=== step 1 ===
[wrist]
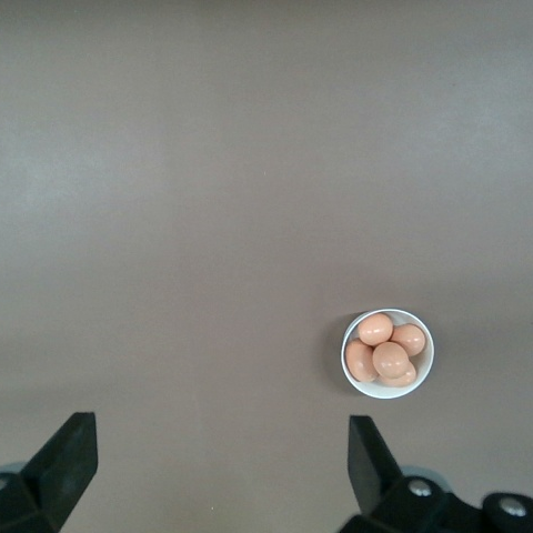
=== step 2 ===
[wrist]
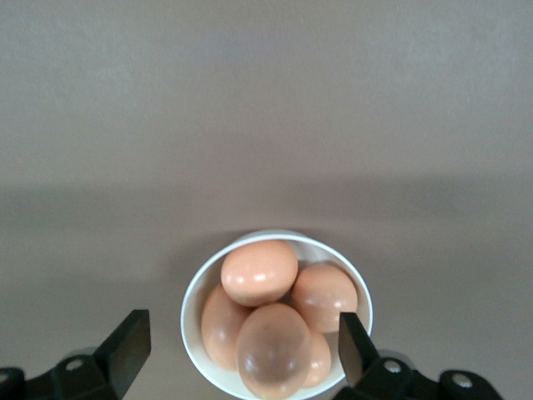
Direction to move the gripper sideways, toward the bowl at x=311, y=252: right.
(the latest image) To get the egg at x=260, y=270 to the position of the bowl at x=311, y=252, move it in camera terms 34 millimetres to the right, 6 millimetres up and 29 millimetres forward.
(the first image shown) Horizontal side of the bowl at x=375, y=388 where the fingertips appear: left
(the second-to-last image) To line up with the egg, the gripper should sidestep right.
